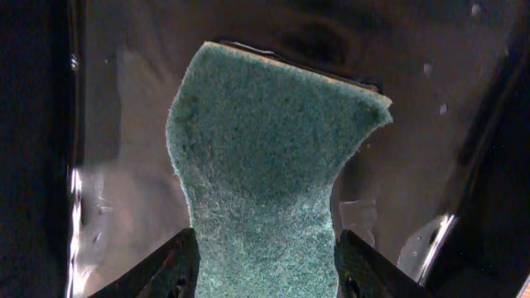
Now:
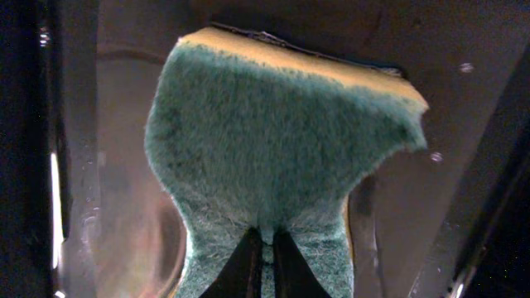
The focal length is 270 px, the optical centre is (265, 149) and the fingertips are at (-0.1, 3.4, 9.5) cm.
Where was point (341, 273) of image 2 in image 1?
[330, 264]
